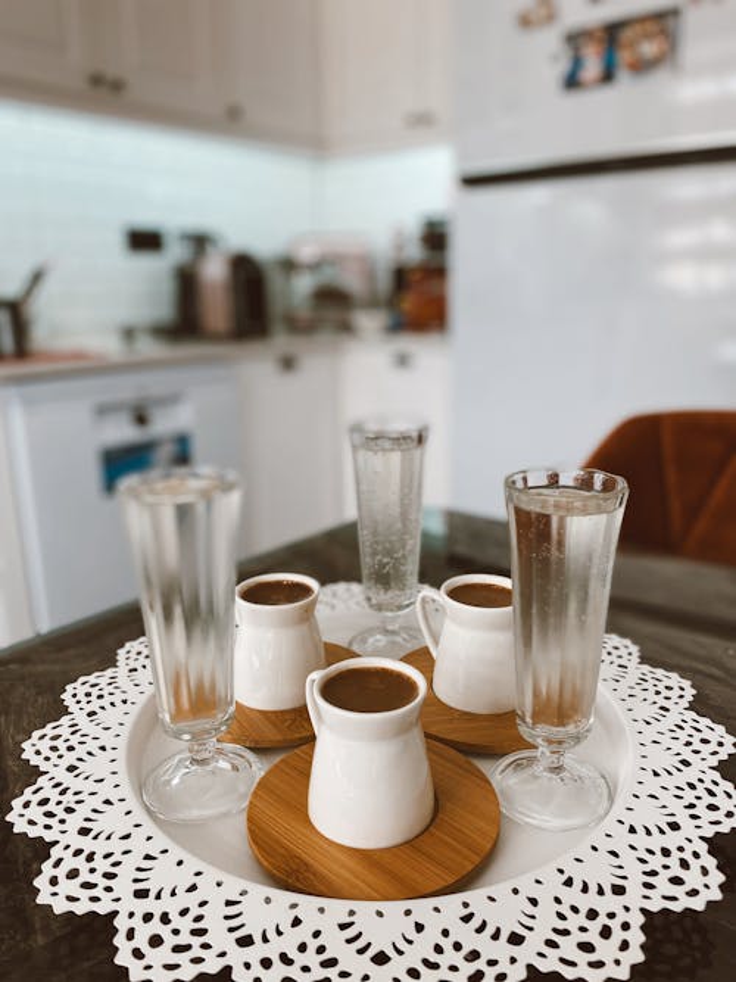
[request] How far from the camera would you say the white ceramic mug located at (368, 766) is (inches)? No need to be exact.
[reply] 18
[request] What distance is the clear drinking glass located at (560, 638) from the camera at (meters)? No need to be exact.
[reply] 0.50
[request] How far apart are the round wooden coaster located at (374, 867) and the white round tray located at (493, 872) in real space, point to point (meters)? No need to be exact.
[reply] 0.05
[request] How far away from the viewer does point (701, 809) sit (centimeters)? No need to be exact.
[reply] 49
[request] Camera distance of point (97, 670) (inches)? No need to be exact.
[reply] 24
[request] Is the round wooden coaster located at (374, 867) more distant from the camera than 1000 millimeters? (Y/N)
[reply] N.
